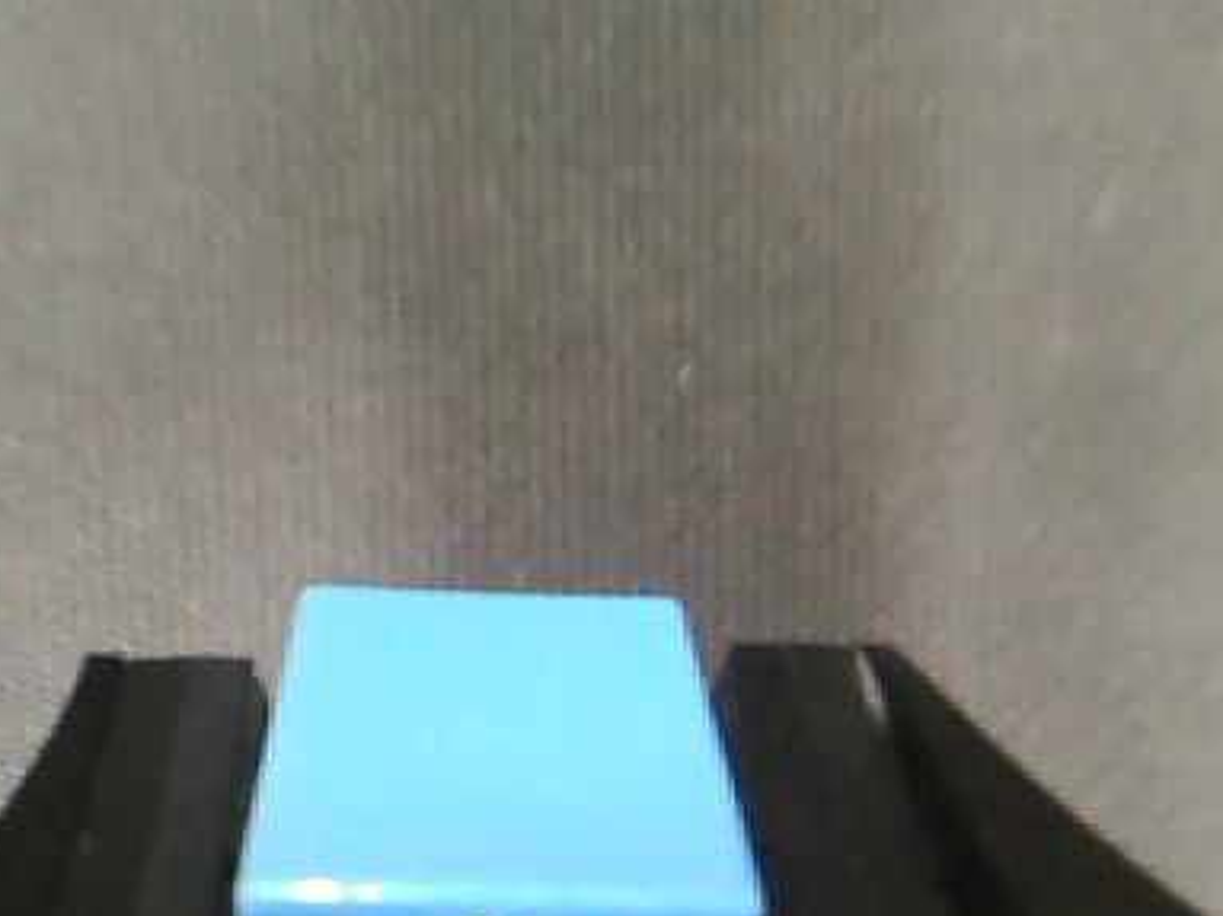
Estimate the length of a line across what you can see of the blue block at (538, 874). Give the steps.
Actual size ≈ 2.7 cm
Edges: (241, 874), (755, 874)
Apparent size = 755 - 241 = 514 px
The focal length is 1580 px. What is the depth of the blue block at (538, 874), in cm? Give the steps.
Depth = focal length · actual size / apparent size = 1580 · 2.7 / 514 = 8.3 cm
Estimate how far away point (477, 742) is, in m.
0.095
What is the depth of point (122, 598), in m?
0.204
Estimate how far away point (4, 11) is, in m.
0.194
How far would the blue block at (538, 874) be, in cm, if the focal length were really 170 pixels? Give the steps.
Depth = focal length · actual size / apparent size = 170 · 2.7 / 514 = 0.9 cm
